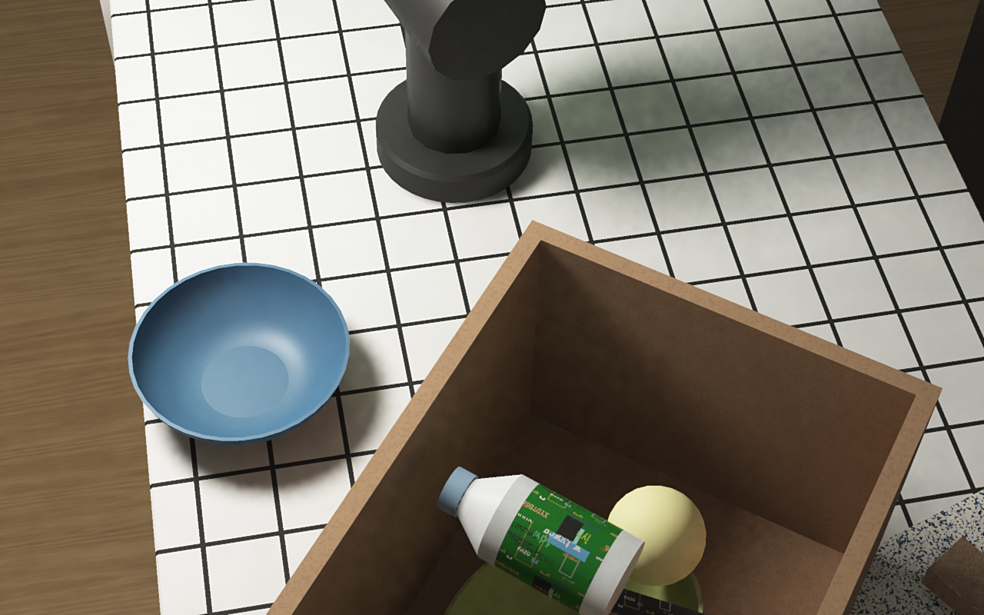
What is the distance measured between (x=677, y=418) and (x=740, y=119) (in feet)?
1.33

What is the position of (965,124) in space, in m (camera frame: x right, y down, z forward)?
(0.559, -0.216, 2.000)

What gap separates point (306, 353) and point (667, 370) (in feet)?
1.05

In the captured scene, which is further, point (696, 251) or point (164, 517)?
point (696, 251)

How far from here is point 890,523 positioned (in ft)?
4.26

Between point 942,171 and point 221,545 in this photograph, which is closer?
point 221,545

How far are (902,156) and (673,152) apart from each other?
0.677 ft

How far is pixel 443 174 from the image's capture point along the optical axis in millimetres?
1461

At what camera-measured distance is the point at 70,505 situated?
228.0 centimetres

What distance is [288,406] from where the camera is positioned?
134.9 cm

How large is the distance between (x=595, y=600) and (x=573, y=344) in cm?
25.6

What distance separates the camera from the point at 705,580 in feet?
4.14

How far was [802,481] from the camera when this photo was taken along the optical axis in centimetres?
123.4

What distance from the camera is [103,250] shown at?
8.359ft

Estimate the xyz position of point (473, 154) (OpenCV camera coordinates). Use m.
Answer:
(-0.016, -0.133, 1.475)

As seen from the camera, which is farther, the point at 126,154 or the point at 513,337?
the point at 126,154

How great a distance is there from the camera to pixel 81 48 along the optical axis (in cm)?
280.7
